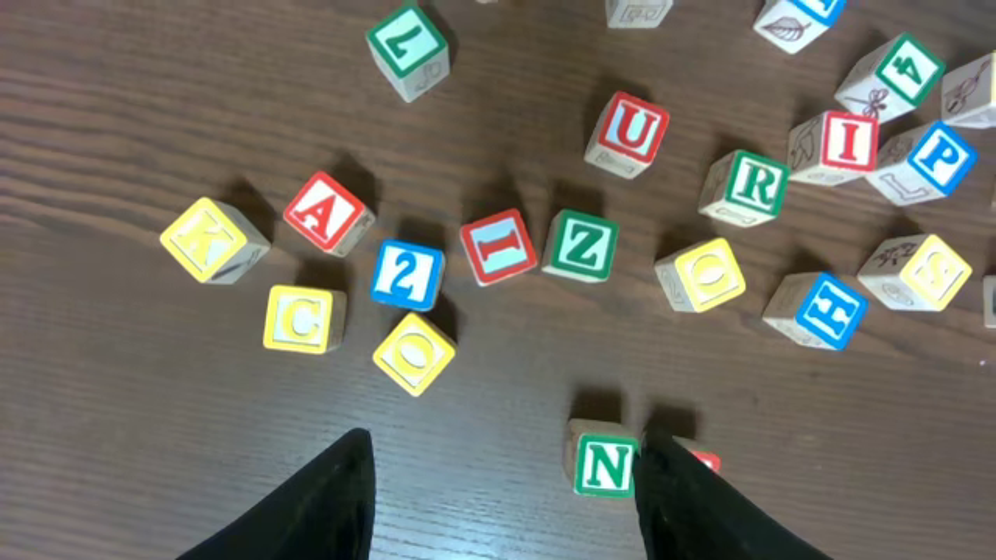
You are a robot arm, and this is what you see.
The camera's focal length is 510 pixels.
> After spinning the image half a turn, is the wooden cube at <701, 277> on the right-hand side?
no
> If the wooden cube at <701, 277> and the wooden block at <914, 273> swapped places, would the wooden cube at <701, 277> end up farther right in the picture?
yes
